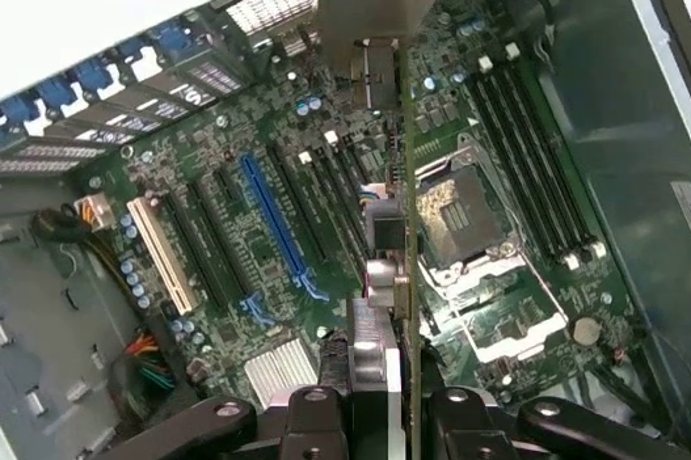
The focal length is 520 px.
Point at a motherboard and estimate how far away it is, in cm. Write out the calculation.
Pixel: (241, 239)
Endpoints: (164, 318), (564, 142)
Size in the image = √((564 - 164)² + (318 - 142)²) = 437 px
True size ≈ 30.8 cm
Distance = focal length · true size / size in the image = 520 · 30.8 / 437 = 36.6 cm
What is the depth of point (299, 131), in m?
0.360
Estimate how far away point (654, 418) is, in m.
0.375
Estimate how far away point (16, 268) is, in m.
0.279
